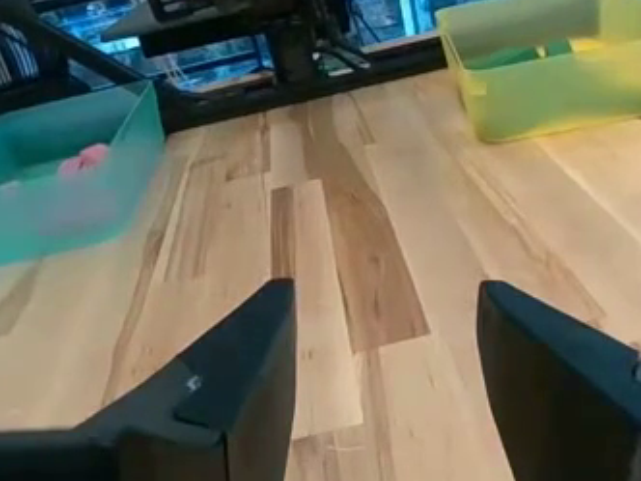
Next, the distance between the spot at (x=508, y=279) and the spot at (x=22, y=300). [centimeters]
34.7 centimeters
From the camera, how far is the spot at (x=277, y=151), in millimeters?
615 millimeters
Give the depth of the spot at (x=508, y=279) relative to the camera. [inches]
14.3 inches
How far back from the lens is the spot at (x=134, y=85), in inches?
27.2 inches
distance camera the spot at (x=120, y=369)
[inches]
14.7 inches
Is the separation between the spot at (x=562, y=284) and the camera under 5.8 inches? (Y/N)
N
